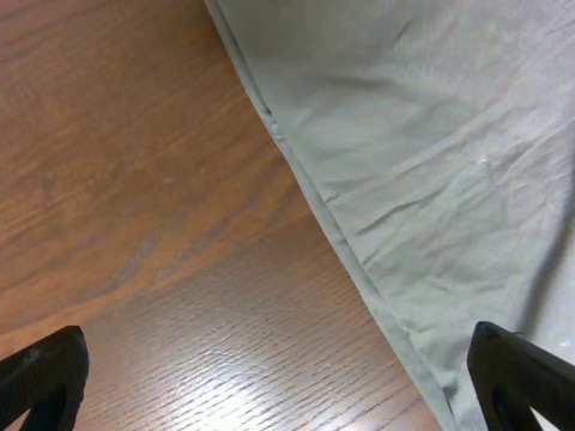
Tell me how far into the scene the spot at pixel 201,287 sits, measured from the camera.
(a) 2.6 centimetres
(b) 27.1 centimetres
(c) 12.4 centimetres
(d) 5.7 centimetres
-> b
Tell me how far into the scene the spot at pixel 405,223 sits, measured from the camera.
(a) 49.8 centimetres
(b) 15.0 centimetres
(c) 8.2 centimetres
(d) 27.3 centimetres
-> d
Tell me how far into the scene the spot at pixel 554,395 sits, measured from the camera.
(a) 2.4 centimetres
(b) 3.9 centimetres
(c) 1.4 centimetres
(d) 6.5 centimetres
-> d
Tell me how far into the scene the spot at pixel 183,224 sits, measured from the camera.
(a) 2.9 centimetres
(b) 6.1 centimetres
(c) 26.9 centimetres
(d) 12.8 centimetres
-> c
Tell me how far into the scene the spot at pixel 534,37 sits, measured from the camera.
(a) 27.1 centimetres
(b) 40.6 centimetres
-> a
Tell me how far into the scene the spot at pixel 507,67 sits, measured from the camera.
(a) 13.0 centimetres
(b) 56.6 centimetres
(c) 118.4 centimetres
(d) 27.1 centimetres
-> d
